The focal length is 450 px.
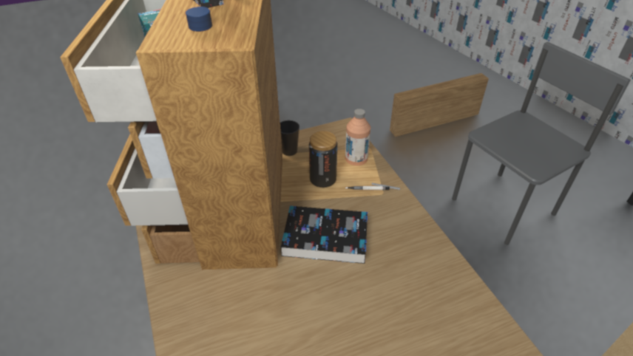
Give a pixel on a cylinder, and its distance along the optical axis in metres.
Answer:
(199,18), 0.736 metres

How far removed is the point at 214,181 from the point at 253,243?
203mm

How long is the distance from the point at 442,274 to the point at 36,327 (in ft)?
6.07

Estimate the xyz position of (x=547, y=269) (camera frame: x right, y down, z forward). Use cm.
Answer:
(114.0, 45.1, 220.1)

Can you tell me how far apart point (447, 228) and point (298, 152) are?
130.1cm

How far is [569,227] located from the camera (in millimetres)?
2399

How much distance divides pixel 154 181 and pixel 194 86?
1.410 feet

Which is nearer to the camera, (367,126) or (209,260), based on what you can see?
(209,260)

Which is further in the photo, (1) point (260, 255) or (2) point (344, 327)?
(1) point (260, 255)

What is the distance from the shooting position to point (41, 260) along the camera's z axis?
2267 mm

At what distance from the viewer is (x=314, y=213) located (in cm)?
116.4

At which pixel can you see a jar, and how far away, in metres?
(323, 159), 1.203 metres

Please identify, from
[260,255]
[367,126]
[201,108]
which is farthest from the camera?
[367,126]

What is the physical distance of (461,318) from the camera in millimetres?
980

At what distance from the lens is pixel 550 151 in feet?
7.05

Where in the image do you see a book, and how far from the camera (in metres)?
(325, 234), 1.113 metres

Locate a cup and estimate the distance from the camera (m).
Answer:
(289,138), 1.332 m

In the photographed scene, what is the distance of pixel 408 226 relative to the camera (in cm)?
117.7

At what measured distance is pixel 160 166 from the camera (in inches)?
34.47

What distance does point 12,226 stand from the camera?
243.4 centimetres

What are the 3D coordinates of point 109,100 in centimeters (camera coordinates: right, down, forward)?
(-35.5, -13.2, 77.2)
